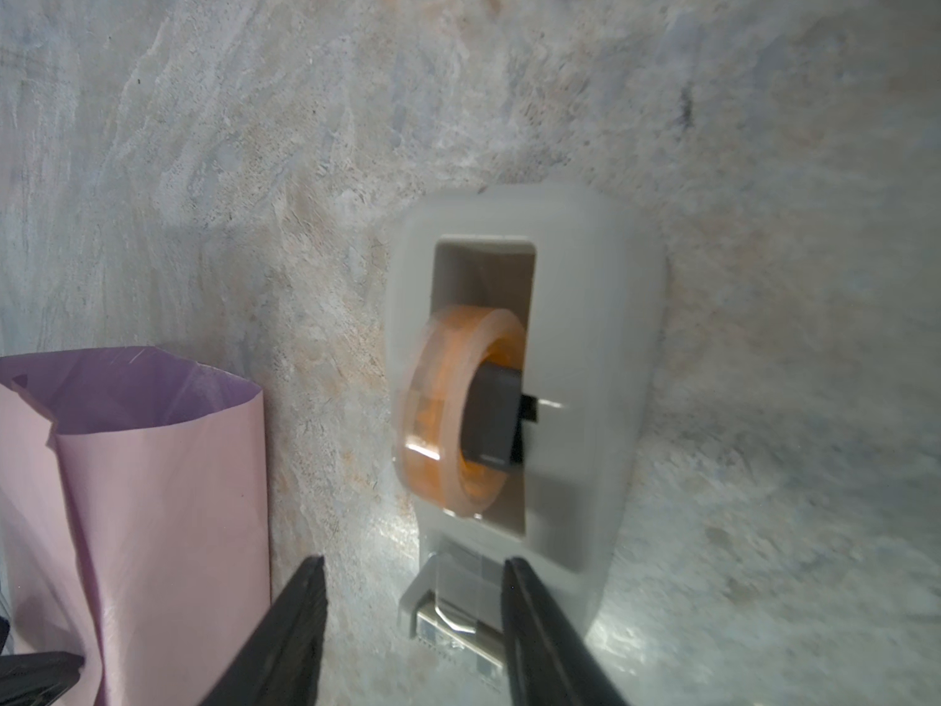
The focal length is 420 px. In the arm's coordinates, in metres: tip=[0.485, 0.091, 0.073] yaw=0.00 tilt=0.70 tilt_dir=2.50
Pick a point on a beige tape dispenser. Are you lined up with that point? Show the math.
Beige tape dispenser: at (584, 357)
Spot straight below the gripper: (461, 532)
Gap right in the image ≈ 0.034 m
Gap up in the image ≈ 0.049 m
Image right, in the arm's axes = (cos(yaw), sin(yaw)) = (cos(0.00), sin(0.00)) = (1.000, 0.000)
Image up, in the arm's axes = (-sin(yaw), cos(yaw)) = (0.000, 1.000)
Move = gap right × image right + gap up × image up = 0.034 × (1.000, 0.000) + 0.049 × (0.000, 1.000) = (0.034, 0.049) m
Goal = tip + move = (0.485, 0.091) + (0.034, 0.049) = (0.519, 0.140) m
Length of the move = √(0.034² + 0.049²) = 0.060 m
Lined up (within 0.02 m)? 0.060 ≥ 0.02, so no
